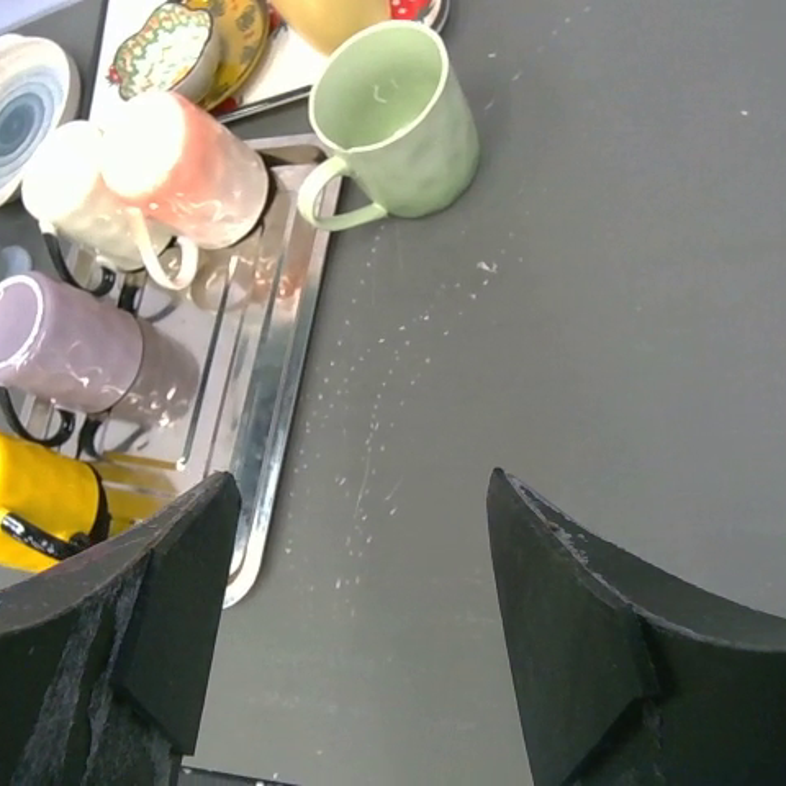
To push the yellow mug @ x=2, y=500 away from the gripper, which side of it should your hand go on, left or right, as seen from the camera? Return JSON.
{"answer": "right"}

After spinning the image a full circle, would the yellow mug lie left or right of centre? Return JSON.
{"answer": "left"}

